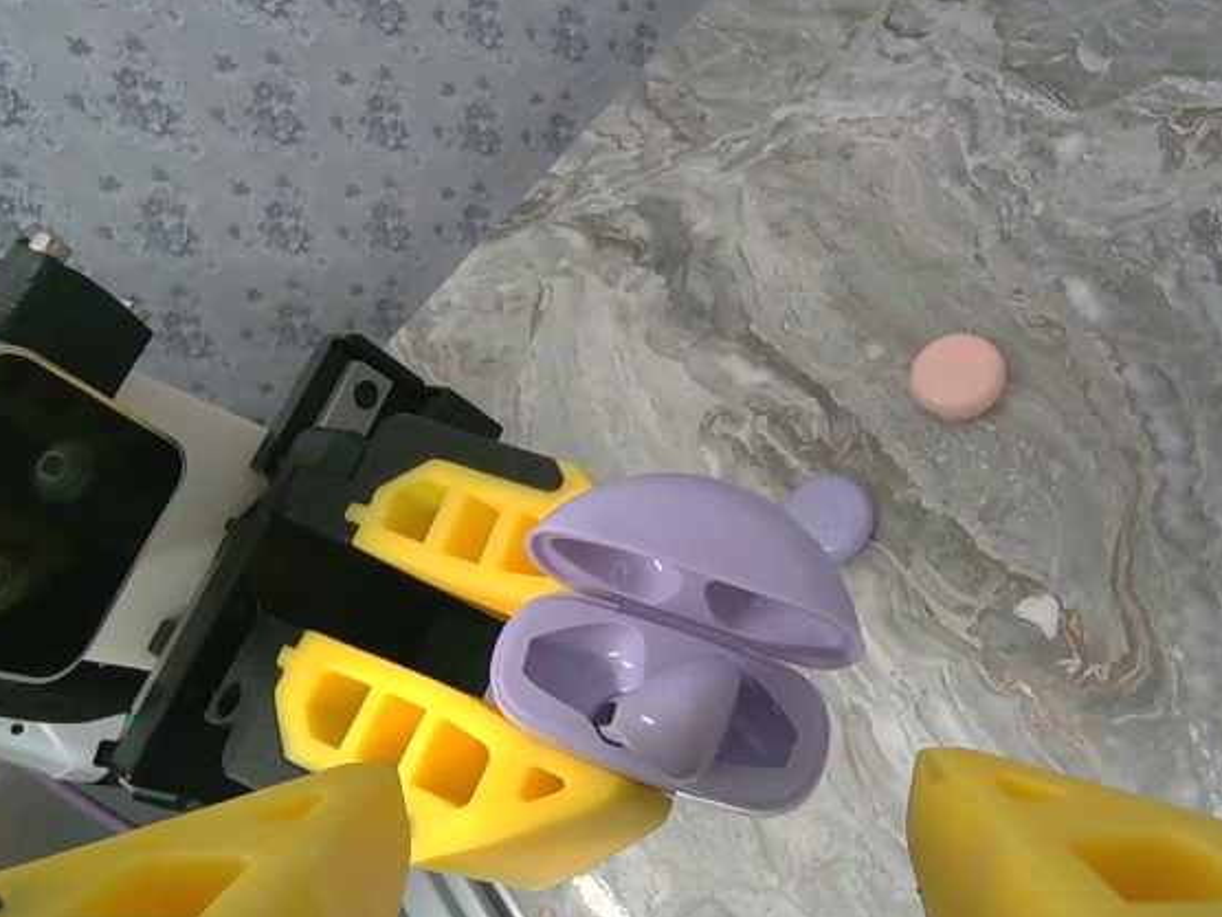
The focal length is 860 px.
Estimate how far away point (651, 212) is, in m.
0.65
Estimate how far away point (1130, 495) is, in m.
0.41
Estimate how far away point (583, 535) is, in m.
0.11
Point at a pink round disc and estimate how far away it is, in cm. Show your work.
Position in the image: (959, 370)
Endpoints: (911, 378), (1005, 378)
Apparent size = 1005 - 911 = 94 px
Real size ≈ 4.8 cm
Distance = focal length · real size / apparent size = 860 · 4.8 / 94 = 43.9 cm
